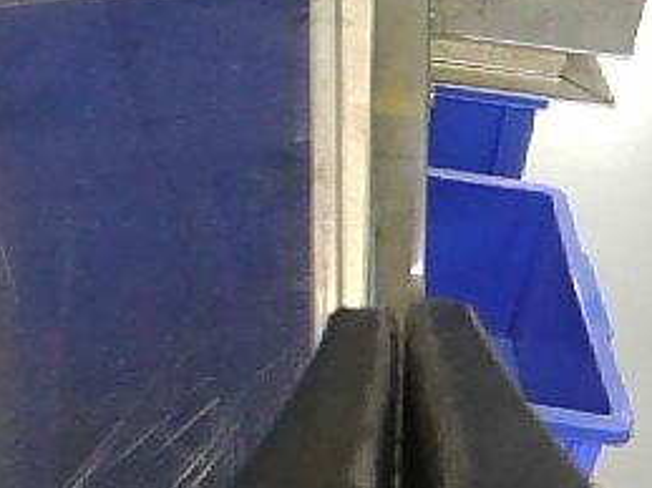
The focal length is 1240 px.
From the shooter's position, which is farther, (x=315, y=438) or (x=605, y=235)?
(x=605, y=235)

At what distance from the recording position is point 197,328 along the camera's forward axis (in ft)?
1.255

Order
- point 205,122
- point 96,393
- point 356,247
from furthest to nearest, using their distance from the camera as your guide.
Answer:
point 205,122, point 356,247, point 96,393

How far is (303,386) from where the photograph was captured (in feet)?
0.325

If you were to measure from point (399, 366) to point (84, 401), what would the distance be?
26.1 cm

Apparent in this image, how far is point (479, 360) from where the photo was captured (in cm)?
10.5

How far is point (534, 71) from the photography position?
754 millimetres

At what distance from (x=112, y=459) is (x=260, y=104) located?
0.683 feet

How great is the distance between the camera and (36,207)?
43.9 cm

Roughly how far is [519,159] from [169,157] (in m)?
0.965

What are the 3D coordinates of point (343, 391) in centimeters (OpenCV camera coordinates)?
(0.1, 1.1, 10.0)

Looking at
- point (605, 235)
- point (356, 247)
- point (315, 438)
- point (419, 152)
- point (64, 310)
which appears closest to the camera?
point (315, 438)

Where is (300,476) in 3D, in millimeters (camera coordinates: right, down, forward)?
(-2, 16, 88)

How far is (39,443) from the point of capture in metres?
0.340

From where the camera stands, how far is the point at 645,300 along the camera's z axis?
5.654ft

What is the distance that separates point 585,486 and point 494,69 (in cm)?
67.8

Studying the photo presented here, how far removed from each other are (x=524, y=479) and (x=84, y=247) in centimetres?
34.4

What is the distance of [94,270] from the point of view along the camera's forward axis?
1.336 feet

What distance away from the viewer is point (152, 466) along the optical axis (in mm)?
334

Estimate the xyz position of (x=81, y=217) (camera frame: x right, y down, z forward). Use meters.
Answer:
(-0.083, -0.010, 0.435)

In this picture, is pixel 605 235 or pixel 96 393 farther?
pixel 605 235

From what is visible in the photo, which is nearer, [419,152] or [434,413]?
[434,413]

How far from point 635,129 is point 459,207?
0.960 meters
